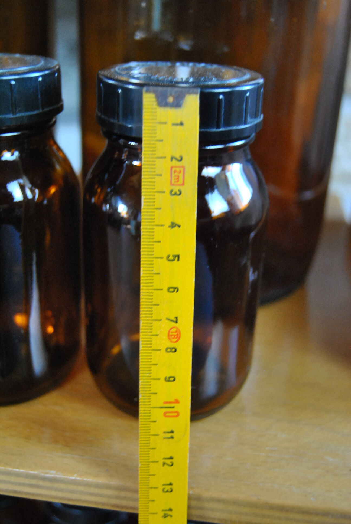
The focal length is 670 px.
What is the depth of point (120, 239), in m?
0.206
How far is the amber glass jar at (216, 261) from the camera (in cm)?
23.8
